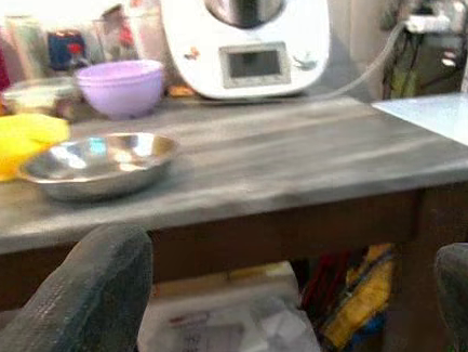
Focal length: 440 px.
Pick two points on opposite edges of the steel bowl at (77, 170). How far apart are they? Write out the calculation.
Real size ≈ 14.0 cm
Endpoints: (24, 178), (173, 157)
Size in the image = √((173 - 24)² + (178 - 157)²) = 150 px
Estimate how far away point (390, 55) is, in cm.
101.2
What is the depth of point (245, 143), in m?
0.556
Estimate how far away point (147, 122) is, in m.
0.700
